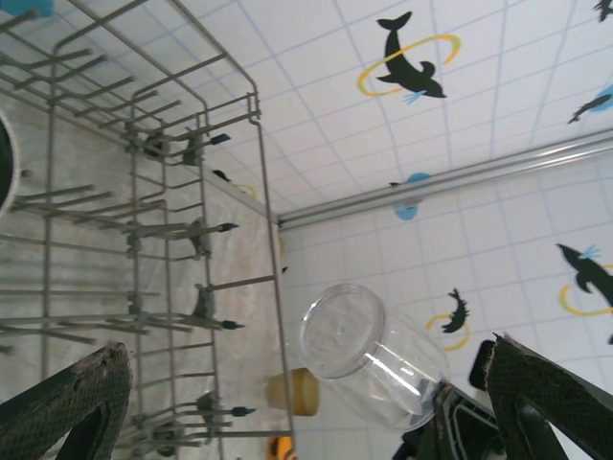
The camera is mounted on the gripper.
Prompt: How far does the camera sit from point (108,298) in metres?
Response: Roughly 0.376 meters.

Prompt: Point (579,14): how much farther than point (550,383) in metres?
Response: Around 0.348 meters, I think.

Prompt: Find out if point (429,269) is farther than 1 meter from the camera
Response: No

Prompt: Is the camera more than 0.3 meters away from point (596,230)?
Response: Yes

